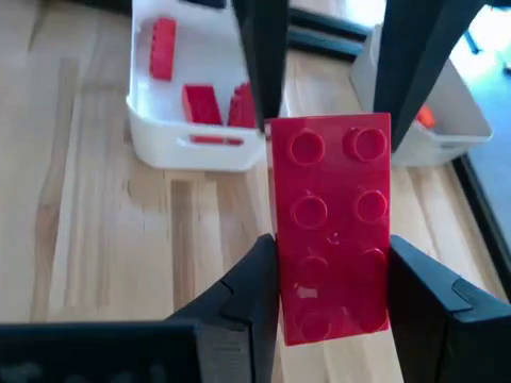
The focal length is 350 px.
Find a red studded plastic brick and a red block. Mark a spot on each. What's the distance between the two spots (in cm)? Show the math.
Red studded plastic brick: pixel (163, 47), depth ≈ 36.7 cm
Red block: pixel (330, 159), depth ≈ 8.9 cm
Offset in the image plane ≈ 21.0 cm
Depth offset = 36.7 - 8.9 = 27.8 cm
Total distance = √(offset in the image plane² + depth offset²) = √(21.0² + 27.8²) = 34.8 cm
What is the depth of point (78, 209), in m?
0.291
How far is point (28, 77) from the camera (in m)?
0.326
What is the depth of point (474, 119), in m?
0.480
